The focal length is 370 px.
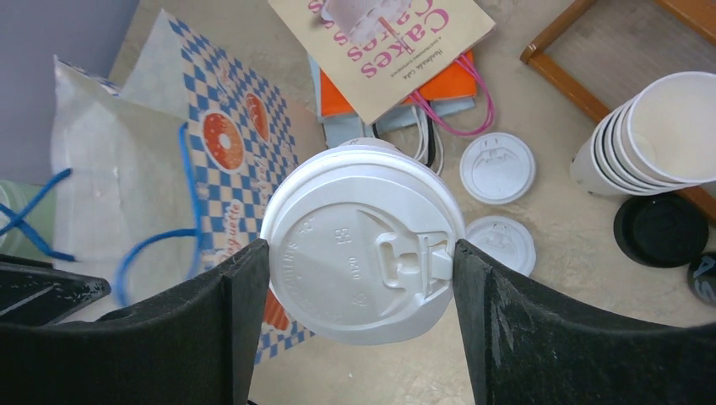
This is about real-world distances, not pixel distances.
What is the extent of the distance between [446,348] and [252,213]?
1.012 ft

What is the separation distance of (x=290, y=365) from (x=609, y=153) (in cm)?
45.9

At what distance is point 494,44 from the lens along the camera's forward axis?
0.49 m

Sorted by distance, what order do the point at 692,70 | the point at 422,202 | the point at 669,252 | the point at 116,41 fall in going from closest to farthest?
the point at 422,202, the point at 669,252, the point at 692,70, the point at 116,41

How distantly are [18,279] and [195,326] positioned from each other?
0.25 m

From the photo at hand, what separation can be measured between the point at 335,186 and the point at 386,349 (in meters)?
0.40

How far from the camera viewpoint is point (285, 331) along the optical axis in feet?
1.05

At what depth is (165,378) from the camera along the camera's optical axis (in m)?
0.07

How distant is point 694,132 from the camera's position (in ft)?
0.91

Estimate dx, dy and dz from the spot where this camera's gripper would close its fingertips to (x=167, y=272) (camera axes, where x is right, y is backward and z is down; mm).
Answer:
(-142, -116, 32)

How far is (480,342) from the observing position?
11.0 centimetres

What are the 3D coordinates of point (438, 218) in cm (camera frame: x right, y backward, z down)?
(2.7, -13.7, 0.4)

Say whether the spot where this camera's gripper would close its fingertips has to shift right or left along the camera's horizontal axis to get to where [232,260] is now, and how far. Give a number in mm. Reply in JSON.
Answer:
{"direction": "left", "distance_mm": 41}

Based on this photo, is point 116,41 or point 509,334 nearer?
point 509,334

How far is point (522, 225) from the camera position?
17.70 inches

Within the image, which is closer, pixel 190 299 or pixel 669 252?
pixel 190 299

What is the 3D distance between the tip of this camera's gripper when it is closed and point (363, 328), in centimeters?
3.6

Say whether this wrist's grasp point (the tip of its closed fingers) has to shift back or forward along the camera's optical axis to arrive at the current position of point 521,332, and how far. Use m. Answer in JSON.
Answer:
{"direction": "back", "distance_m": 0.068}

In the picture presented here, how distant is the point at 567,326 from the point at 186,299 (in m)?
0.08

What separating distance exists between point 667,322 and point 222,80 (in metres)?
0.55

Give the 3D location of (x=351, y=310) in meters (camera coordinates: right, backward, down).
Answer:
(-0.005, -0.152, 0.042)

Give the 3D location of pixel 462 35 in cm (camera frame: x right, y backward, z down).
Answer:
(12.6, -47.0, -22.4)

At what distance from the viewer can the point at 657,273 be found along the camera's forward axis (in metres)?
0.42

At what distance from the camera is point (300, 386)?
0.50m

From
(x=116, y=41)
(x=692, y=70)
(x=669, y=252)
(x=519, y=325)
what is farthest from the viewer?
(x=116, y=41)

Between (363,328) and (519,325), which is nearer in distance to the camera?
(519,325)

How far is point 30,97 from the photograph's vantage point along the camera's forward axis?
0.57 m
